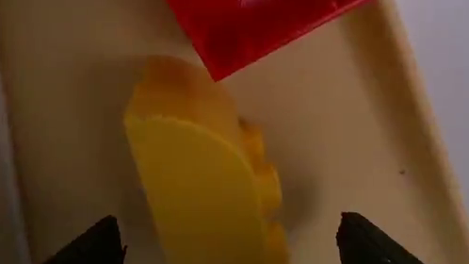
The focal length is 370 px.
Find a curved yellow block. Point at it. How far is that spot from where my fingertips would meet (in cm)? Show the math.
Where the fingertips would meet: at (232, 235), depth ~ 9.5 cm
Curved yellow block: at (213, 189), depth ~ 6.5 cm
Forward = object depth - fingertip depth = 6.5 - 9.5 = -3.0 cm
Right of the fingertips ~ -0.4 cm
Down from the fingertips ~ -1.9 cm
Total distance = sqrt(forward**2 + right**2 + down**2) = sqrt((-3.0)**2 + (-0.4)**2 + (-1.9)**2) = 3.6 cm
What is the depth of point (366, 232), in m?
0.080
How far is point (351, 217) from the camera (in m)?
0.088
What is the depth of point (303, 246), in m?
0.116
